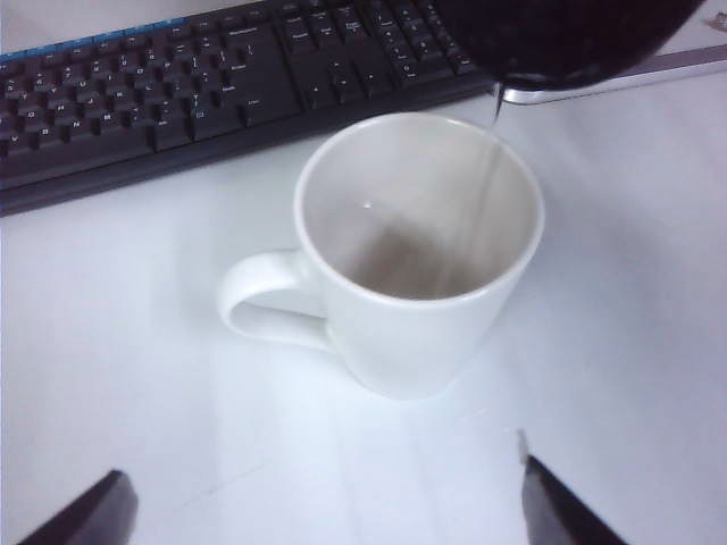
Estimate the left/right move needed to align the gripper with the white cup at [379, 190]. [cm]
Right 1.1 cm.
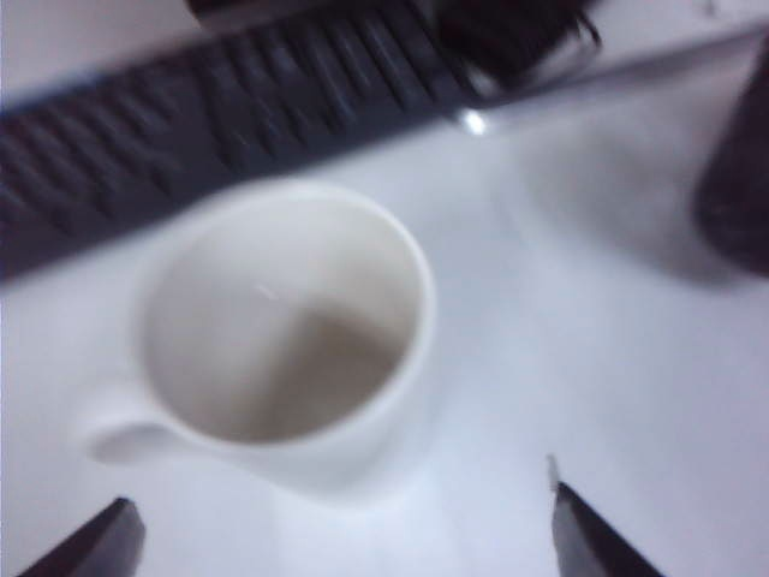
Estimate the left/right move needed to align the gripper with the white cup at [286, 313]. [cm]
Left 3.5 cm.
